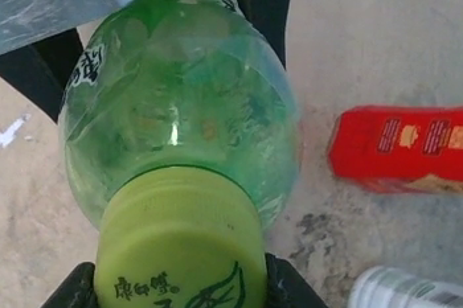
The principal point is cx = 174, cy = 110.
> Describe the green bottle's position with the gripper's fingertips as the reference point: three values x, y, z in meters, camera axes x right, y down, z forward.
(0.001, -0.032, 0.009)
